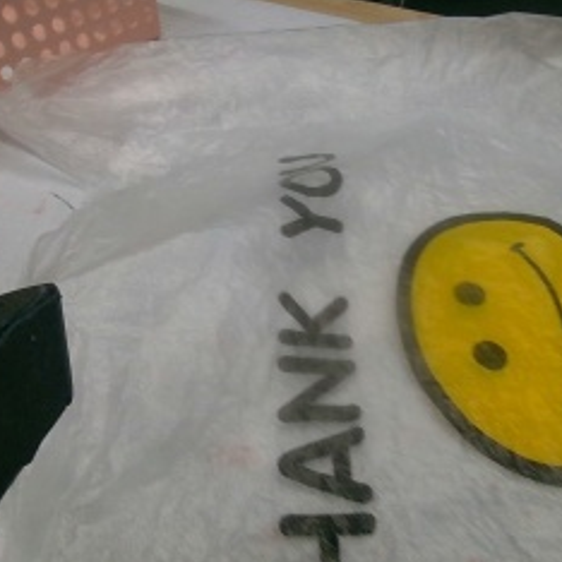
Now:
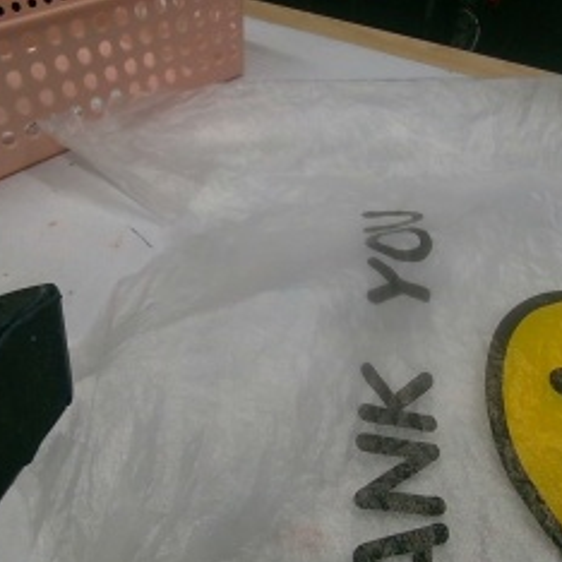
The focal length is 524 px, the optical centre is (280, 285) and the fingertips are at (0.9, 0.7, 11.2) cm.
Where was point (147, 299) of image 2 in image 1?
[67, 251]
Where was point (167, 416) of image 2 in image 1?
[92, 355]
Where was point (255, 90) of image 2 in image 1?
[167, 47]
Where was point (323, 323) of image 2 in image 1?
[239, 258]
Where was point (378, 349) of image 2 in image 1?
[294, 278]
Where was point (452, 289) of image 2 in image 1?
[363, 219]
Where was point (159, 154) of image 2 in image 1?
[76, 118]
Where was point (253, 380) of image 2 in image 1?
[174, 316]
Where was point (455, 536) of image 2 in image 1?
[370, 436]
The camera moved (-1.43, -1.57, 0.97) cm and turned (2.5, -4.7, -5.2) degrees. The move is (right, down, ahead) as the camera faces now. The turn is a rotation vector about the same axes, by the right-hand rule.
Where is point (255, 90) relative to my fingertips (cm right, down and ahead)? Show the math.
Same point in image 1: (167, 47)
Lens distortion: small
Without the rotation = (167, 47) rotated by (-2.5, 4.7, 5.2) degrees = (233, 70)
Shift in x = 233 − 255 = -22 px
Pixels from centre = 233 − 280 = -47 px
Depth = (focal length × move right − pixels from centre × move ahead) / shift = (524 × (-1.43) − (-47) × 0.97) / (-22) = (-749.32 − (-45.59)) / (-22) = -703.73 / (-22) = 32.0 cm
Right of the camera = (x − centre x) × depth / focal length = (255 − 280) × 32.0 / 524 = -1.5 cm
Down from the camera = (y − centre y) × depth / focal length = (90 − 285) × 32.0 / 524 = -11.9 cm
Offset = (right, down, depth) − fingertips = (-1.5, -11.9, 32.0) − (0.9, 0.7, 11.2) = (-2.4, -12.6, 20.8) cm
Would closing now pinch that exact spot? no
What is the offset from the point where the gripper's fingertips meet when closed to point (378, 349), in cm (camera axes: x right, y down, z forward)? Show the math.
Same point in image 1: (294, 278)
Lens distortion: small
Without the rotation = (294, 278) rotated by (-2.5, 4.7, 5.2) degrees = (337, 304)
Shift in y = 304 − 349 = -45 px
Pixels from centre = 304 − 285 = 19 px
Depth = (focal length × move down − pixels from centre × move ahead) / shift = (524 × (-1.57) − 19 × 0.97) / (-45) = (-822.68 − 18.43) / (-45) = -841.11 / (-45) = 18.7 cm
Right of the camera = (x − centre x) × depth / focal length = (378 − 280) × 18.7 / 524 = 3.5 cm
Down from the camera = (y − centre y) × depth / focal length = (349 − 285) × 18.7 / 524 = 2.3 cm
Offset = (right, down, depth) − fingertips = (3.5, 2.3, 18.7) − (0.9, 0.7, 11.2) = (2.6, 1.6, 7.5) cm
Would closing now pinch that exact spot? no
